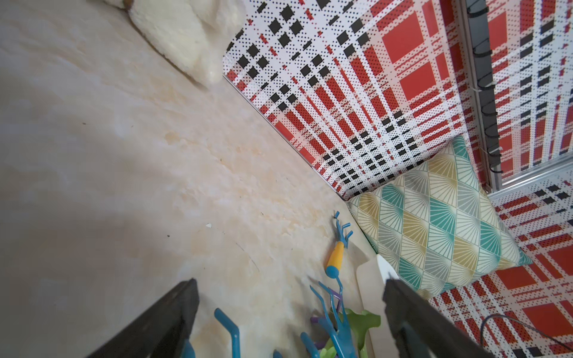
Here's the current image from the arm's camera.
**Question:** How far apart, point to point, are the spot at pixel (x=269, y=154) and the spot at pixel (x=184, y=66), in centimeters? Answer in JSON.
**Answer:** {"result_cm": 20.8}

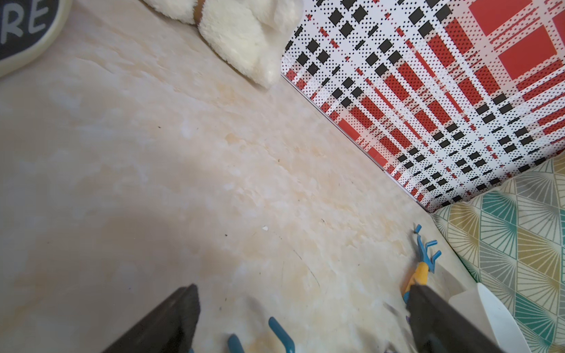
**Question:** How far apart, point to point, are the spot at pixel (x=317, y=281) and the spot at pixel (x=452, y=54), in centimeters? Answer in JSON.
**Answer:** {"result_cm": 48.6}

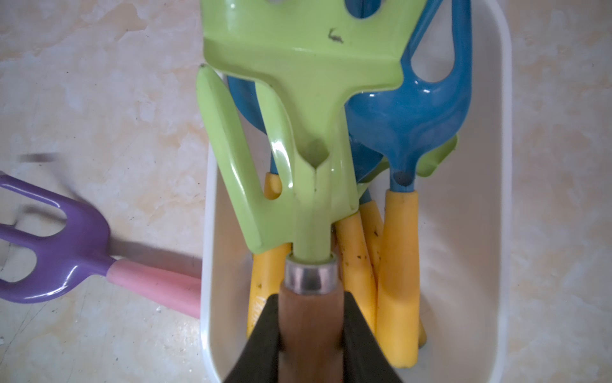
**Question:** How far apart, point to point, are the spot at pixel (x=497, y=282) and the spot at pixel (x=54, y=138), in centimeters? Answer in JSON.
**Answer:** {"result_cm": 34.4}

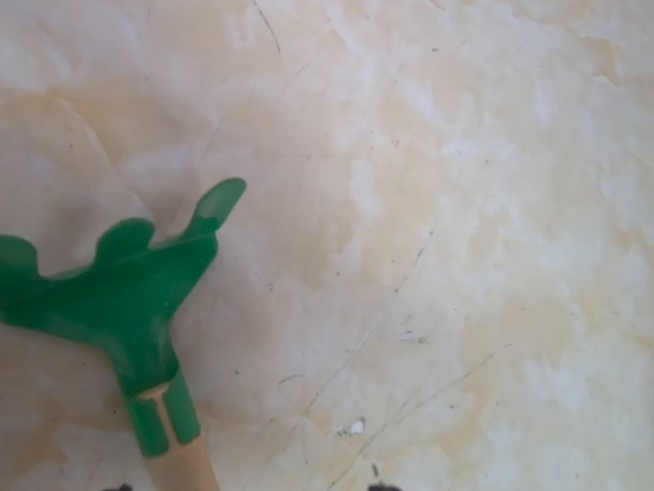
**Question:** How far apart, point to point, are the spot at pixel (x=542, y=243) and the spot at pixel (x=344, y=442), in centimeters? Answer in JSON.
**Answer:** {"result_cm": 15.4}

